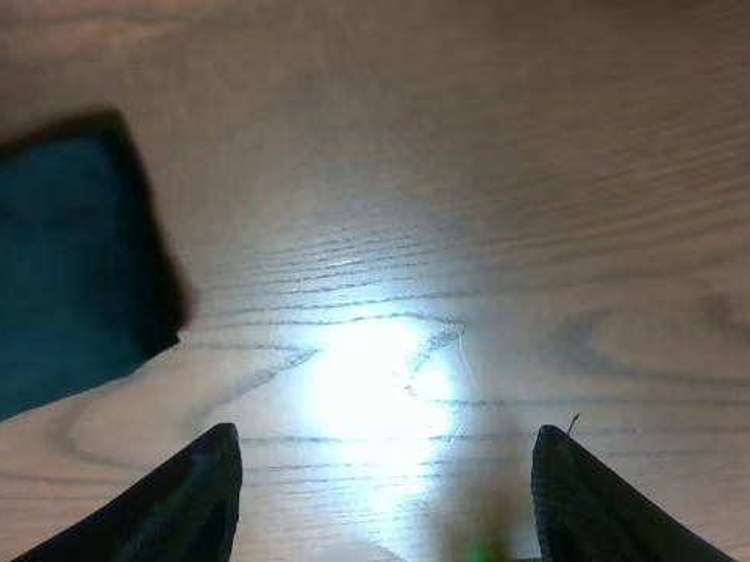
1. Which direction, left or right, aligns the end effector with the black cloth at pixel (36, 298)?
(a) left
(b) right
a
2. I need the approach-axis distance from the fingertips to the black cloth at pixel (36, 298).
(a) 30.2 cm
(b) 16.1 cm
b
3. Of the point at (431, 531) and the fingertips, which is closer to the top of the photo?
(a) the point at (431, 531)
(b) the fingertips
b
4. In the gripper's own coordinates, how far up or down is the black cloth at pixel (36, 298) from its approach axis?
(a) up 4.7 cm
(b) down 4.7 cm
b
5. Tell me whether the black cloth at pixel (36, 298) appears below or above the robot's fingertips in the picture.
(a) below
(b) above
b
